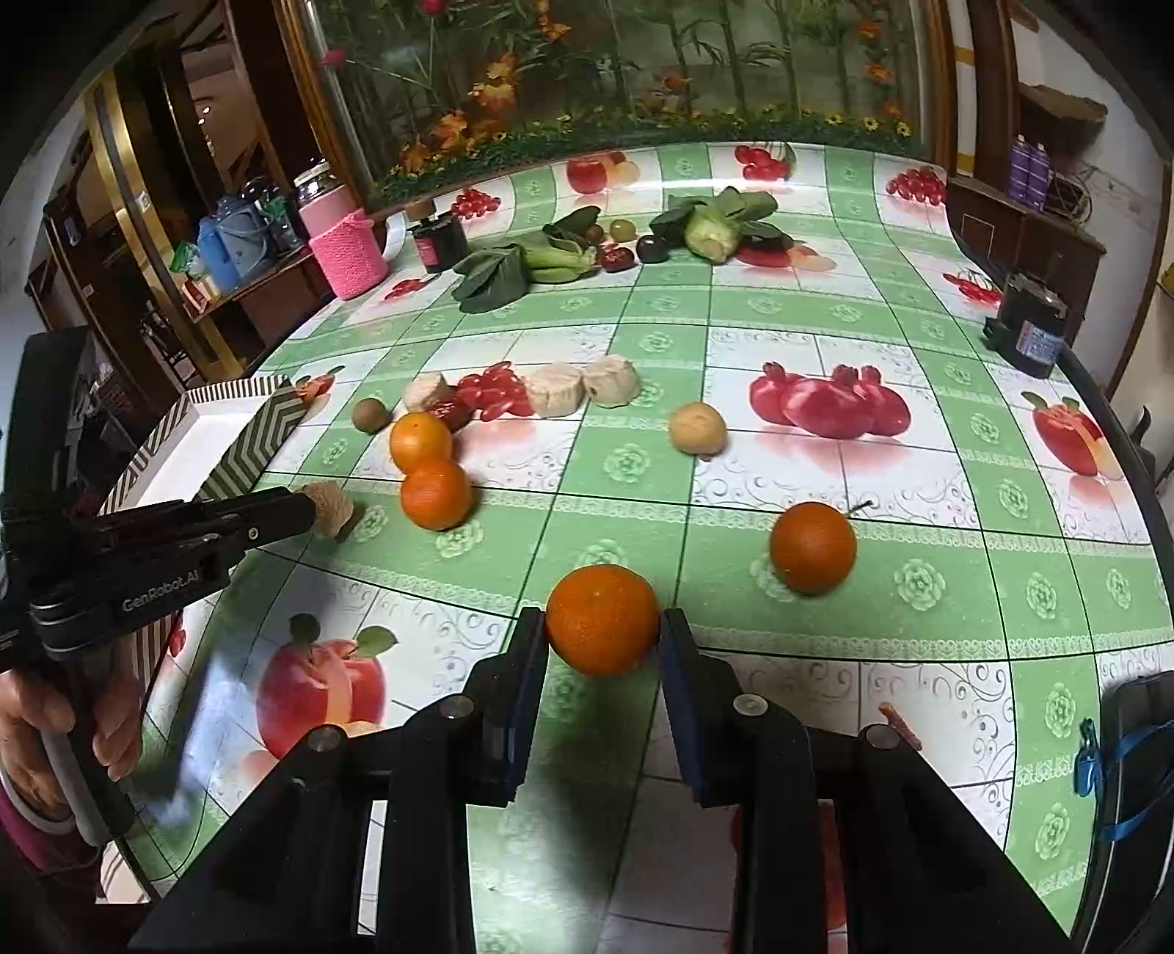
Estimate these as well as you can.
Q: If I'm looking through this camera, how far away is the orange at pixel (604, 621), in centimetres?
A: It's about 11.2 centimetres away.
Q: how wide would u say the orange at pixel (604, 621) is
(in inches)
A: Around 1.2 inches, I'd say.
